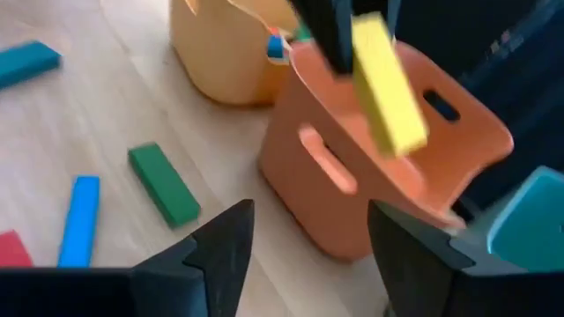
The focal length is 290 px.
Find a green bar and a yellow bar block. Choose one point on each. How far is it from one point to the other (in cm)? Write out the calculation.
Green bar: at (173, 198), depth ≈ 22.0 cm
Yellow bar block: at (389, 102), depth ≈ 15.1 cm
Gap in the image plane ≈ 15.4 cm
Depth gap = 22.0 - 15.1 = 6.9 cm
Total distance = √(gap in the image plane² + depth gap²) = √(15.4² + 6.9²) = 16.9 cm
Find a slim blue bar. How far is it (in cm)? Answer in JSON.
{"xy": [77, 246], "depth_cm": 16.5}
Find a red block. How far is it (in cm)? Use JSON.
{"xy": [14, 256], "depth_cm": 15.2}
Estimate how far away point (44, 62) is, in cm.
24.8
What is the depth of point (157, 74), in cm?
31.7
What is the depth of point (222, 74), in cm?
29.5
